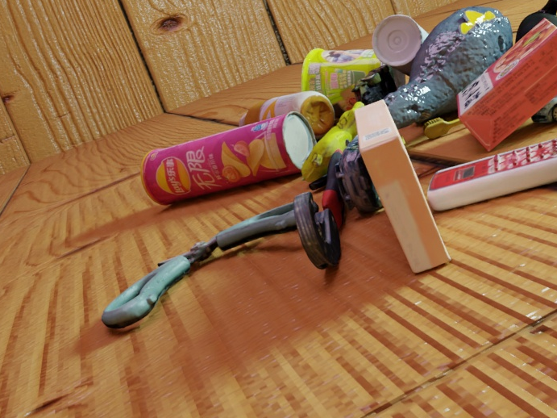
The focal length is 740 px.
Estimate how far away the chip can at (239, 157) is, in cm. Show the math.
Edges: (143, 184), (315, 136)
Real span across the line of sight ≈ 21.0 cm
Apparent span = √((315 − 143)² + (184 − 136)²) = 179 px
Distance from the camera = focal length × real span / apparent span = 740 × 21.0 / 179 = 86.8 cm
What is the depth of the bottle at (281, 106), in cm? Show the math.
Edges: (248, 109), (334, 124)
Real span across the line of sight ≈ 12.3 cm
Apparent span = √((334 − 248)² + (124 − 109)²) = 87 px
Distance from the camera = focal length × real span / apparent span = 740 × 12.3 / 87 = 104.6 cm
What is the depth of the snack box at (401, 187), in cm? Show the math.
Edges: (364, 106), (432, 269)
Real span across the line of sight ≈ 12.0 cm
Apparent span = √((432 − 364)² + (269 − 106)²) = 177 px
Distance from the camera = focal length × real span / apparent span = 740 × 12.0 / 177 = 50.2 cm
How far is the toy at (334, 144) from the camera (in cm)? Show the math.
Edges: (363, 104), (304, 179)
Real span across the line of sight ≈ 9.8 cm
Apparent span = √((363 − 304)² + (179 − 104)²) = 95 px
Distance from the camera = focal length × real span / apparent span = 740 × 9.8 / 95 = 76.3 cm
